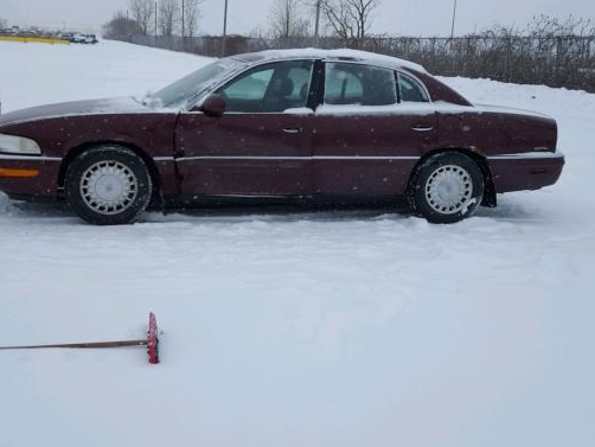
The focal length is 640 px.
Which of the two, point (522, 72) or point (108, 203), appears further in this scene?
point (522, 72)

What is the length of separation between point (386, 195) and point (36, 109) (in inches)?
121

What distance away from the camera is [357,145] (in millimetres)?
5312

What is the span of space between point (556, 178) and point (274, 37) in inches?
1717

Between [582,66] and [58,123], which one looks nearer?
[58,123]

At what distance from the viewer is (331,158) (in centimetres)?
529

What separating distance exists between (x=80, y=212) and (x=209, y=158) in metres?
1.11

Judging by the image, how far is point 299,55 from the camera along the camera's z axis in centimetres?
536

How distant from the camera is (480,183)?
5.59 m

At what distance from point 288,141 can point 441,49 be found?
799 inches

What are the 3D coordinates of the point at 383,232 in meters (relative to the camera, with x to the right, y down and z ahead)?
(0.69, 0.08, 5.16)

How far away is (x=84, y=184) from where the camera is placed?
196 inches

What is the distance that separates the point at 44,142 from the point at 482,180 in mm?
3658

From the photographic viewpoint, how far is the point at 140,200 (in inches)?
199

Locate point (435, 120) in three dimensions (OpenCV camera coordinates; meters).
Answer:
(1.17, -0.88, 5.44)

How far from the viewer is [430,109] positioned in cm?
547

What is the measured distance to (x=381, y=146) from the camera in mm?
5361

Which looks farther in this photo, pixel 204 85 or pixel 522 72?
pixel 522 72

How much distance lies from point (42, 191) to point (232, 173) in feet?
4.92

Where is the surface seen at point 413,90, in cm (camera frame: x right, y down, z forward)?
(99, -114, 550)

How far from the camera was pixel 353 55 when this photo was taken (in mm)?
5526
